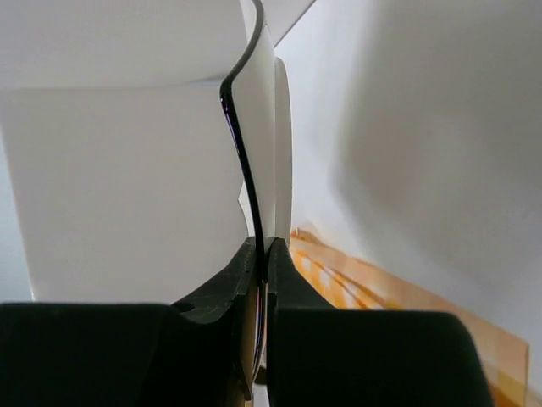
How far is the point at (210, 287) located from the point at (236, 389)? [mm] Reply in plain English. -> As the crow flies, the point at (210, 287) to the point at (236, 389) is 26 mm.
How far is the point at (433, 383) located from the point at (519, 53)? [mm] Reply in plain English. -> As the crow flies, the point at (433, 383) to the point at (519, 53) is 177 mm.
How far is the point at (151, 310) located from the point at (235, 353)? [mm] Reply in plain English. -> As the crow flies, the point at (151, 310) to the point at (235, 353) is 35 mm.
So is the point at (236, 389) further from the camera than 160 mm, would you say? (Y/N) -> N
